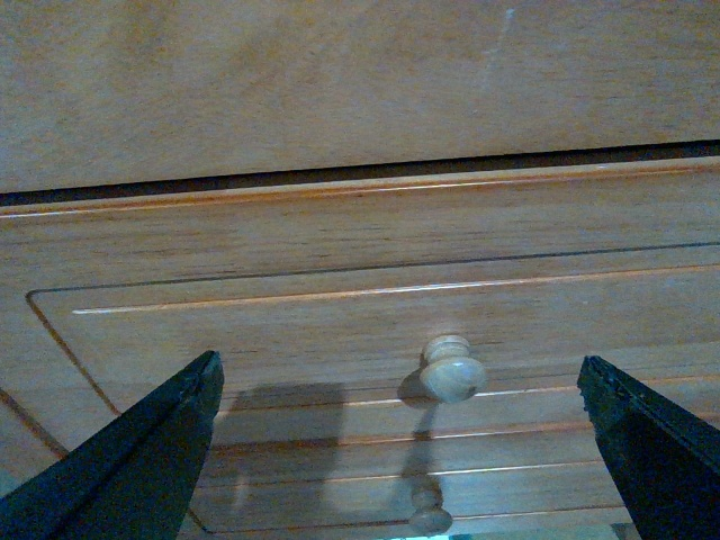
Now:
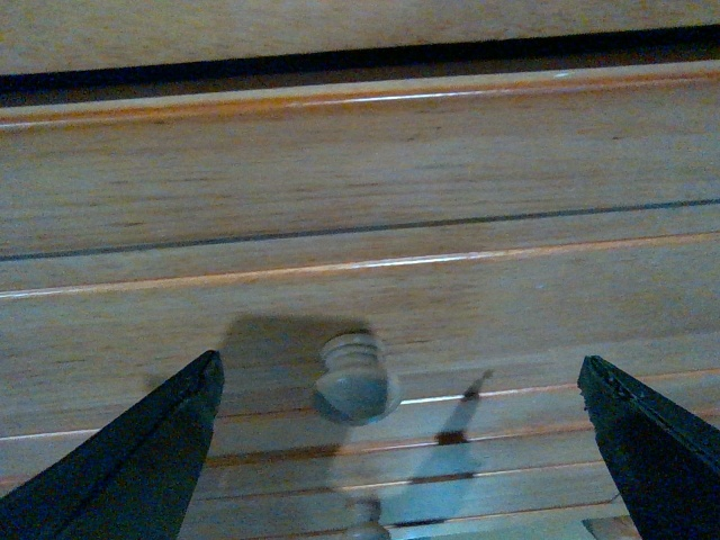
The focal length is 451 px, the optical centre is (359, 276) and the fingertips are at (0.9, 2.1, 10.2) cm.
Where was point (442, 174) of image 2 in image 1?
[524, 227]
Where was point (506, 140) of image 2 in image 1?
[567, 205]
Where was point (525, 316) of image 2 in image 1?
[573, 325]
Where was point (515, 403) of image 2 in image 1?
[562, 399]
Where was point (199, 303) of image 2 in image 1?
[349, 310]
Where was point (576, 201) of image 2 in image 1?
[611, 244]
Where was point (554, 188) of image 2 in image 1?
[596, 235]
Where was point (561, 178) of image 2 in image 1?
[602, 229]
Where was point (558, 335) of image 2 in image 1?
[597, 341]
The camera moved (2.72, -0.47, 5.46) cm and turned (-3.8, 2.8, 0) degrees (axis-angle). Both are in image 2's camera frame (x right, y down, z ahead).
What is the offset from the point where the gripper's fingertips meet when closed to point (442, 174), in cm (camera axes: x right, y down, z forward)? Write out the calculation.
Match in image 1: (524, 227)
Lens distortion: small
With the camera's turn undone = (524, 227) rotated by (3.8, -2.8, 0) degrees = (501, 198)
Disparity in x = 501 − 442 = 59 px
Pixels from centre = 501 − 359 = 142 px
Depth = (focal length × move right − pixels from centre × move ahead) ÷ disparity = (451 × 2.72 − 142 × 5.46) ÷ 59 = (1226.72 − 775.32) ÷ 59 = 451.4 ÷ 59 = 7.7 cm
Right of the camera = (x − centre x) × depth ÷ focal length = (442 − 359) × 7.7 ÷ 451 = 1.4 cm
Down from the camera = (y − centre y) × depth ÷ focal length = (174 − 276) × 7.7 ÷ 451 = -1.7 cm
Offset = (right, down, depth) − fingertips = (1.4, -1.7, 7.7) − (0.9, 2.1, 10.2) = (0.5, -3.8, -2.5) cm
Between the fingers? no
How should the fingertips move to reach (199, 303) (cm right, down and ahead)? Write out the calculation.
Match in image 1: (349, 310)
Lens distortion: small
With the camera's turn undone = (349, 310) rotated by (3.8, -2.8, 0) degrees = (327, 280)
Disparity in x = 327 − 199 = 128 px
Pixels from centre = 327 − 359 = -32 px
Depth = (focal length × move right − pixels from centre × move ahead) ÷ disparity = (451 × 2.72 − (-32) × 5.46) ÷ 128 = (1226.72 − (-174.72)) ÷ 128 = 1401.44 ÷ 128 = 10.9 cm
Right of the camera = (x − centre x) × depth ÷ focal length = (199 − 359) × 10.9 ÷ 451 = -3.9 cm
Down from the camera = (y − centre y) × depth ÷ focal length = (303 − 276) × 10.9 ÷ 451 = 0.7 cm
Offset = (right, down, depth) − fingertips = (-3.9, 0.7, 10.9) − (0.9, 2.1, 10.2) = (-4.8, -1.4, 0.7) cm
Between the fingers? maybe
